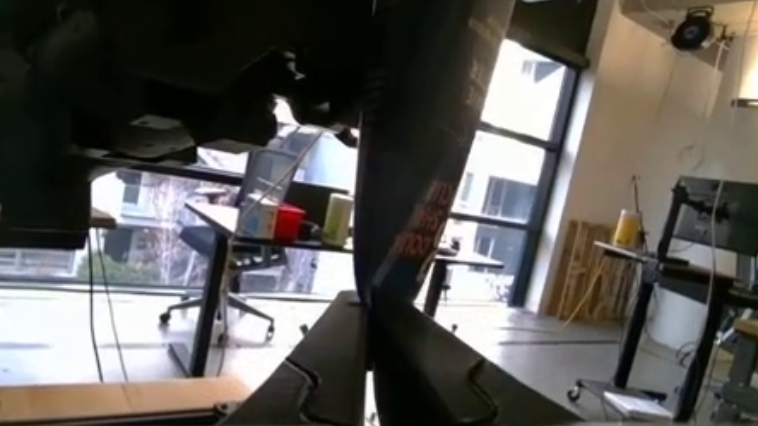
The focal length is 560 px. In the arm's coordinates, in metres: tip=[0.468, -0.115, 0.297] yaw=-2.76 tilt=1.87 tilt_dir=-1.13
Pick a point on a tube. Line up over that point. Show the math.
Tube: pixel (426, 163)
Where the gripper would land: (374, 306)
Error right in the picture ≈ 0.004 m
Error up in the picture ≈ -0.006 m (measured parallel to the ground, though from here the point appears above the landing spot)
Picture right, in the arm's axes = (cos(yaw), sin(yaw)) = (cos(-2.76), sin(-2.76)) = (-0.928, -0.372)
Picture up, in the arm's axes = (-sin(yaw), cos(yaw)) = (0.372, -0.928)
Move = error right · picture right + error up · picture up = 0.004 · (-0.928, -0.372) + (-0.006) · (0.372, -0.928) = (-0.006, 0.004) m
Target = tip + move = (0.468, -0.115) + (-0.006, 0.004) = (0.462, -0.111) m
Length of the move = √((-0.006)² + 0.004²) = 0.007 m
Lined up to begin with (within 0.02 m)? 0.007 < 0.02, so yes
